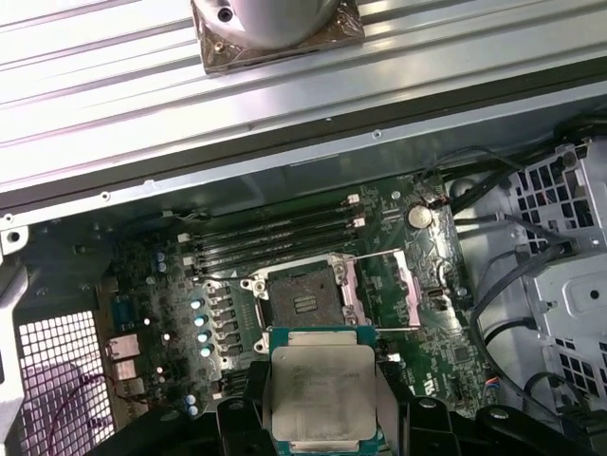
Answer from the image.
(1) Find the depth of the cpu cover seen at [412, 292].
Solution: 27.4 centimeters
(2) Given point [80, 31] and point [601, 154], return the one closer to the camera.
Solution: point [601, 154]
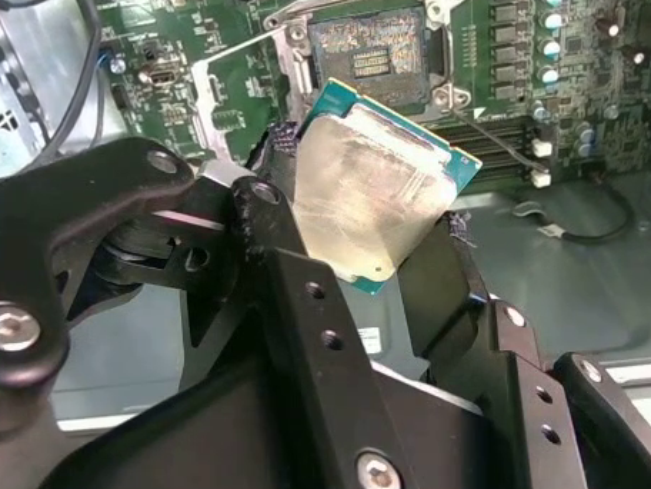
(3) Find the depth of point [280, 485].
Solution: 6.4 centimeters
